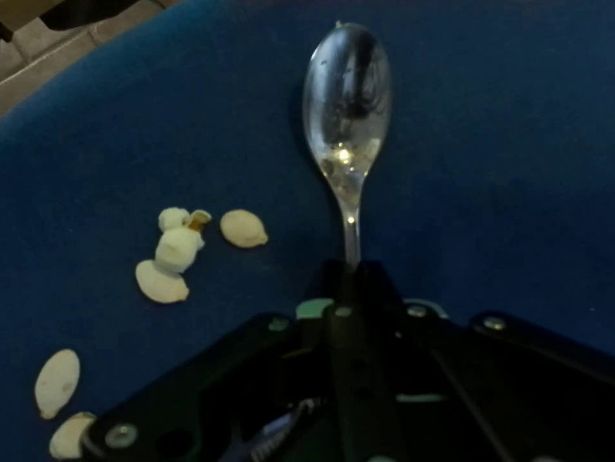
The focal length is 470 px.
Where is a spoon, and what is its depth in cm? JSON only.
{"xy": [346, 94], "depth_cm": 16.6}
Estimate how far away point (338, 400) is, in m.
0.087
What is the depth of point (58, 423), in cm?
16.5
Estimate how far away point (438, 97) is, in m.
0.183
